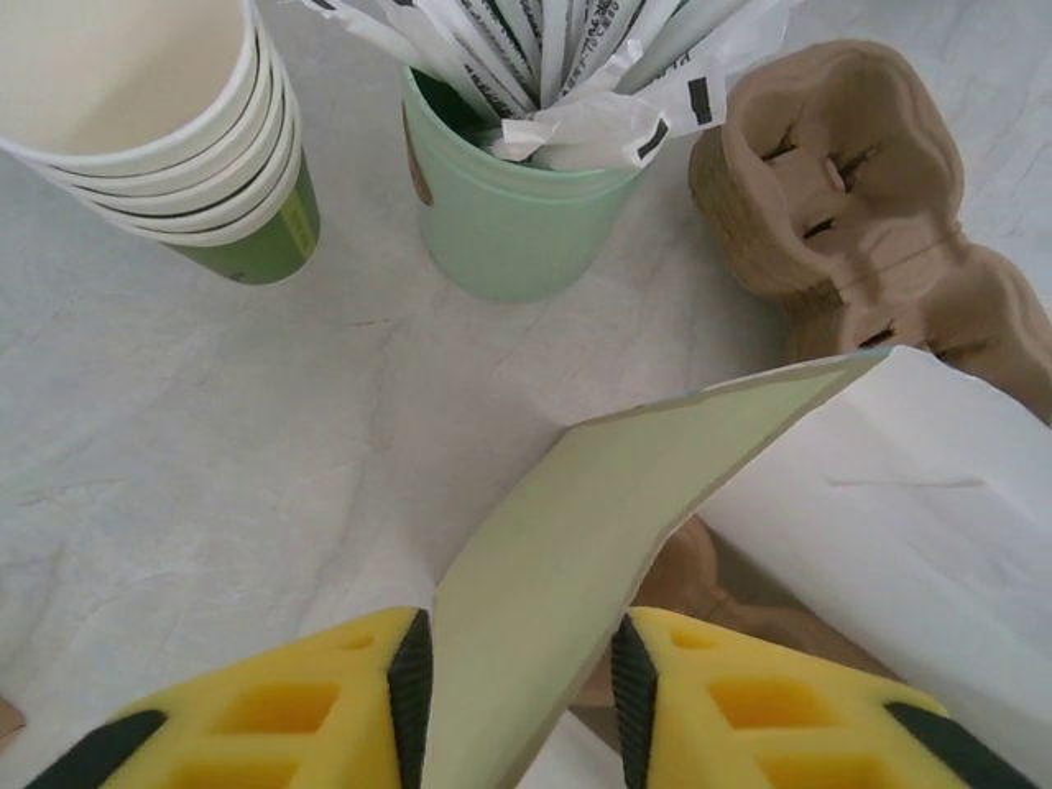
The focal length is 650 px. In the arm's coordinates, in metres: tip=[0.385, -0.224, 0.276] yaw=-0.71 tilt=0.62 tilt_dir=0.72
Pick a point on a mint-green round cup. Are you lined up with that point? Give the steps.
Mint-green round cup: at (513, 230)
Spot straight below the gripper: (472, 538)
Error right in the picture: about 0.013 m
Error up in the picture: about 0.125 m
Picture right, in the arm's axes = (cos(yaw), sin(yaw)) = (cos(-0.71), sin(-0.71)) = (0.758, -0.652)
Picture up, in the arm's axes = (-sin(yaw), cos(yaw)) = (0.652, 0.758)
Move = error right * picture right + error up * picture up = 0.013 * (0.758, -0.652) + 0.125 * (0.652, 0.758) = (0.091, 0.086) m
Target = tip + move = (0.385, -0.224) + (0.091, 0.086) = (0.476, -0.138) m
Length of the move = sqrt(0.091^2 + 0.086^2) = 0.125 m
Lined up (within 0.02 m)? 0.125 >= 0.02, so no
